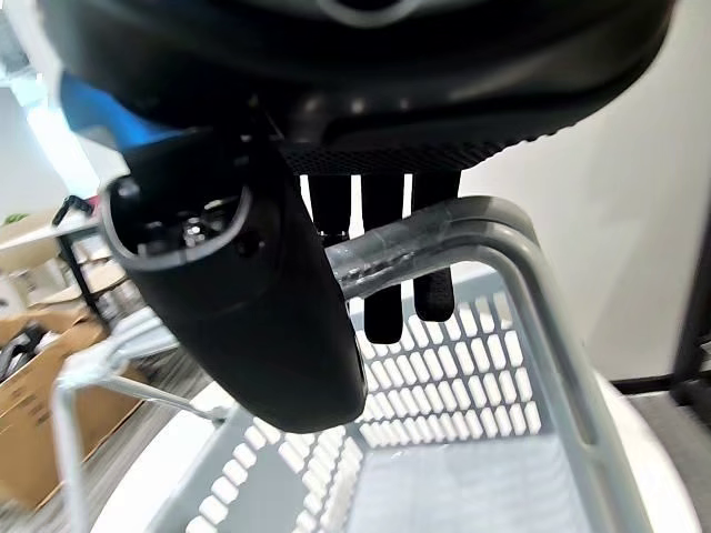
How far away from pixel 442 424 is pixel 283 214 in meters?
0.351

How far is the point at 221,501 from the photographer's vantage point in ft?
0.782

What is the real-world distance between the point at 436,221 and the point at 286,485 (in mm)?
280

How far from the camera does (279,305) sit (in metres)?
0.056

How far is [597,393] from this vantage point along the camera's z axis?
0.369 ft

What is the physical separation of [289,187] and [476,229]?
0.203 feet

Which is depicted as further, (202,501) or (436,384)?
(436,384)

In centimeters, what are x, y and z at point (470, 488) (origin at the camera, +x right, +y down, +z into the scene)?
(11.0, 20.0, 31.6)

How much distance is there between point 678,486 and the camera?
12.76 inches

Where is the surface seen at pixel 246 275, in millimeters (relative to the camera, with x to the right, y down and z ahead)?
(-17, 0, 51)

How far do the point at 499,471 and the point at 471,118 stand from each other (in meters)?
0.360

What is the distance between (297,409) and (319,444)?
290 mm

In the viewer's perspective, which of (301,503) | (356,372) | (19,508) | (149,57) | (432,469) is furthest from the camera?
(19,508)

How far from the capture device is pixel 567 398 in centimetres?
11.3

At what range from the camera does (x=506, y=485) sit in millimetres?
310

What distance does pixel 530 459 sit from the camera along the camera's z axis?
12.67 inches

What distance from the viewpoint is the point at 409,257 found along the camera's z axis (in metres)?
0.096

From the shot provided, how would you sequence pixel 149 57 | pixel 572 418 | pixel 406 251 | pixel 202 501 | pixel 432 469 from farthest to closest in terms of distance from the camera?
pixel 432 469 > pixel 202 501 > pixel 572 418 > pixel 406 251 > pixel 149 57

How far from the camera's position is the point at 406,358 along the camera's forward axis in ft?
1.070

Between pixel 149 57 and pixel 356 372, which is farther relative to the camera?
pixel 356 372

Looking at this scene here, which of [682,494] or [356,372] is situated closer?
[356,372]

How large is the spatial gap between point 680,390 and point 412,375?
874mm

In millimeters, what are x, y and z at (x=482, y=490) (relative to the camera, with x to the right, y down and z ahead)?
(120, 200, 312)
